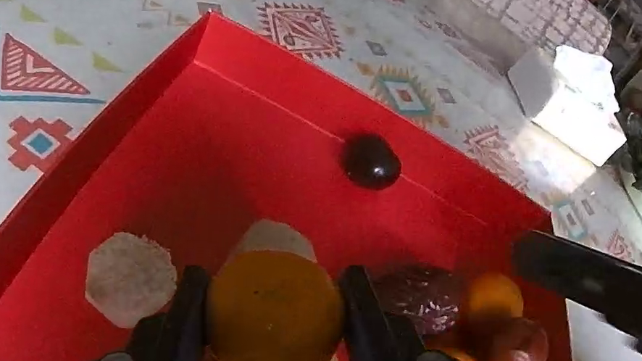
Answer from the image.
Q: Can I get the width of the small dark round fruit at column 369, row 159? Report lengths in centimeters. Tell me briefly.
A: About 2.6cm across.
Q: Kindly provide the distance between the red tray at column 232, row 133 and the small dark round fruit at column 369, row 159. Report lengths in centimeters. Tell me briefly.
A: Roughly 6.7cm.
